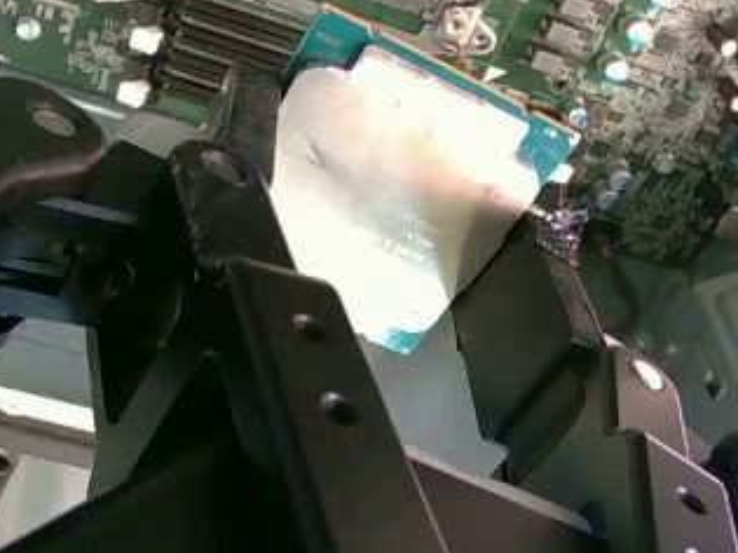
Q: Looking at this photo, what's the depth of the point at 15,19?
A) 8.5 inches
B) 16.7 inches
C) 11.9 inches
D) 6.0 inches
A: C
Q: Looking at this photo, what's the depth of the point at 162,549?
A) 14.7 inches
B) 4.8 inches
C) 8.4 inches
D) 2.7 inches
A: D
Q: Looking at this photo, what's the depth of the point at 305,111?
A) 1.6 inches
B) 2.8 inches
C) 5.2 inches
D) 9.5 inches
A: C
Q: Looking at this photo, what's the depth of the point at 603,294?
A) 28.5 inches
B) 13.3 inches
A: B
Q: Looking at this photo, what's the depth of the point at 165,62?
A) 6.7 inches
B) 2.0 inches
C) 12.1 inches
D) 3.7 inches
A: C
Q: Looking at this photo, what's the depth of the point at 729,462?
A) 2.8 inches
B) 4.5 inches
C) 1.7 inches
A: B
